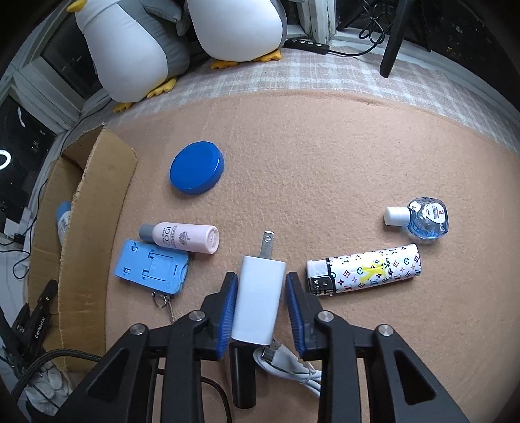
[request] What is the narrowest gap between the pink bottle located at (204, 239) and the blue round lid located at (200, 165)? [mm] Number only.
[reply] 28
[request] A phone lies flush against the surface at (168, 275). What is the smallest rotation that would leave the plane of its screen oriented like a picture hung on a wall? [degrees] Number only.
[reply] 76
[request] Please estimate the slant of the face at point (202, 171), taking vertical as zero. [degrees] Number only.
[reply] 85
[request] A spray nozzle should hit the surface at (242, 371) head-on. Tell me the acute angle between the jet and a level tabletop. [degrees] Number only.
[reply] 71
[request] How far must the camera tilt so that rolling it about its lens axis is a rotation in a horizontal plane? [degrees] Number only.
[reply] 23
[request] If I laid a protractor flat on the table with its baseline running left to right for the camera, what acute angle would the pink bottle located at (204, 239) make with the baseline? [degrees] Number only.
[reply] 7
